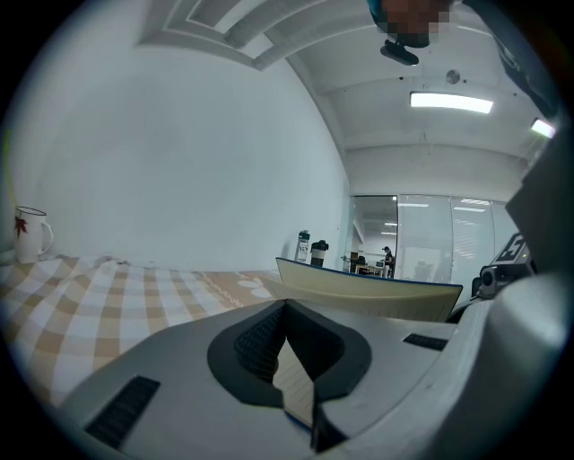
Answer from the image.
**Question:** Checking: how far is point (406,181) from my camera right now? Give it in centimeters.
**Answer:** 214.1

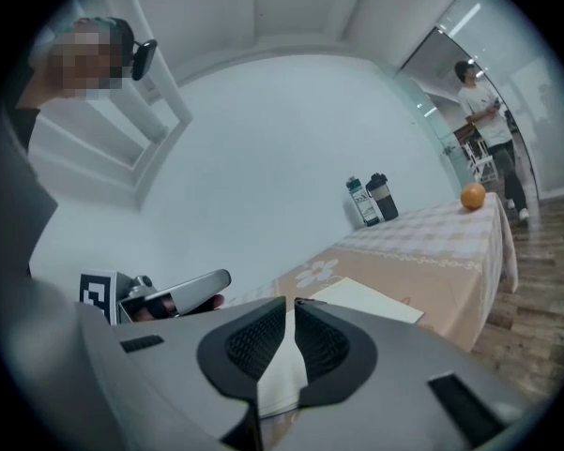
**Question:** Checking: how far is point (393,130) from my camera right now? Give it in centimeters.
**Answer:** 85.9

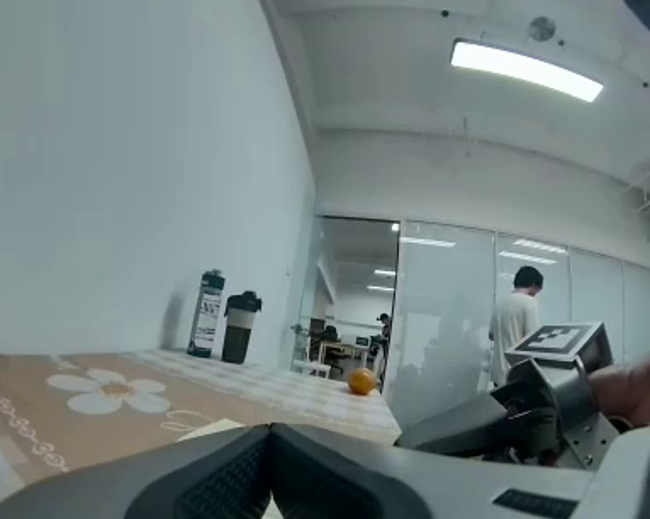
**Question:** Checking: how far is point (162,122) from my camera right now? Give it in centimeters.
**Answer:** 54.7

